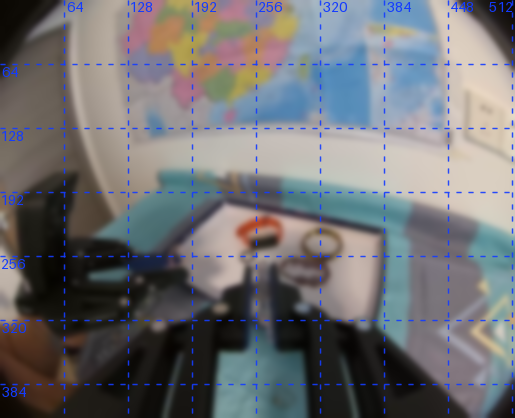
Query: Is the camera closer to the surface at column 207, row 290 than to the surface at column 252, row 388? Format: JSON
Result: {"value": false}
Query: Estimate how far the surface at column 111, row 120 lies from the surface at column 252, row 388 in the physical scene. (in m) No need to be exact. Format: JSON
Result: {"value_m": 0.98}
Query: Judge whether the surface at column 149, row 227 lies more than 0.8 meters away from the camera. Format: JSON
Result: {"value": false}
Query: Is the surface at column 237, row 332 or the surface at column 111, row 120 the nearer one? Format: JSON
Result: {"value": "surface at column 237, row 332"}
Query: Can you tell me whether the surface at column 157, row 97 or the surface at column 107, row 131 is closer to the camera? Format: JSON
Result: {"value": "surface at column 157, row 97"}
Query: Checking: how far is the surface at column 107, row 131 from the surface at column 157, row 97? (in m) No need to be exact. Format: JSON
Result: {"value_m": 0.51}
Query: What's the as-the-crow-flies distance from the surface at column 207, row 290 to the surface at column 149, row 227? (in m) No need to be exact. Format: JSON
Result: {"value_m": 0.23}
